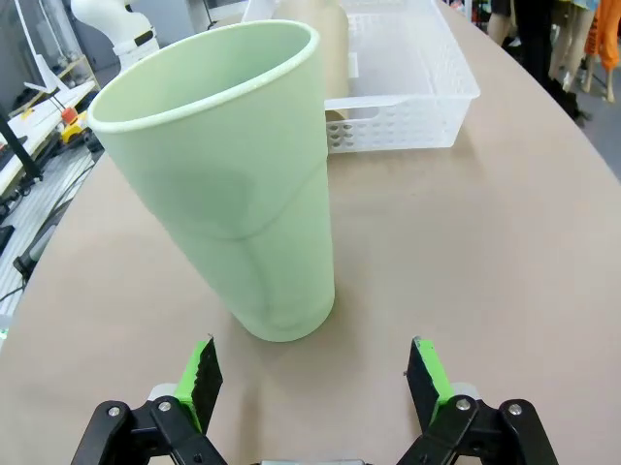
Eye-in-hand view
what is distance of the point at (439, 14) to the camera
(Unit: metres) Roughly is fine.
about 0.29 m
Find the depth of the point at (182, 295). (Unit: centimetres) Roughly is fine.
about 24 cm
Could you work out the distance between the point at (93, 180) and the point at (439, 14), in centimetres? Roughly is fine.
about 43 cm
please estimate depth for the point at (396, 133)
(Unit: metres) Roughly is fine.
about 0.29 m
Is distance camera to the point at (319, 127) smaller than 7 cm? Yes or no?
no
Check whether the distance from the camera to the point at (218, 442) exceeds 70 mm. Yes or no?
yes
